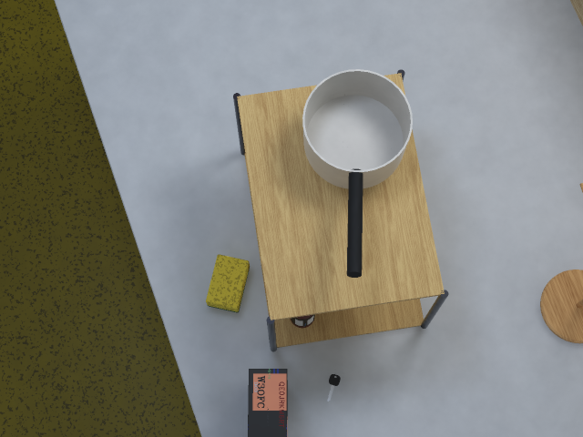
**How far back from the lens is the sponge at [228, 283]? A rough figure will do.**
Roughly 193 cm

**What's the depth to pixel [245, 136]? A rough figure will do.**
Roughly 176 cm

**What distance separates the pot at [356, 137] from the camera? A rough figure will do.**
Roughly 176 cm

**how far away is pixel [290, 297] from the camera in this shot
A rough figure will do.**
Roughly 169 cm

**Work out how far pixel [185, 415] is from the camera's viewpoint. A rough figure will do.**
Roughly 264 cm

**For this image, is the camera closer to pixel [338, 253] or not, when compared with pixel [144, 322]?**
Yep

